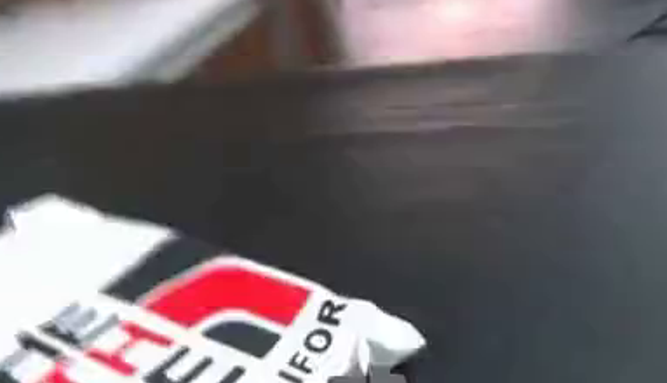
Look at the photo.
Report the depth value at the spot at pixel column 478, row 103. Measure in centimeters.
44.1 cm
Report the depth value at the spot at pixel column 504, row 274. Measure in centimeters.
27.9 cm
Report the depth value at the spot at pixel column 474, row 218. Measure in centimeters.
32.5 cm
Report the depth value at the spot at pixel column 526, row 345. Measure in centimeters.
23.6 cm
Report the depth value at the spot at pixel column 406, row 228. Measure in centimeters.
33.9 cm
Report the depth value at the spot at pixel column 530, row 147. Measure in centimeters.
36.2 cm
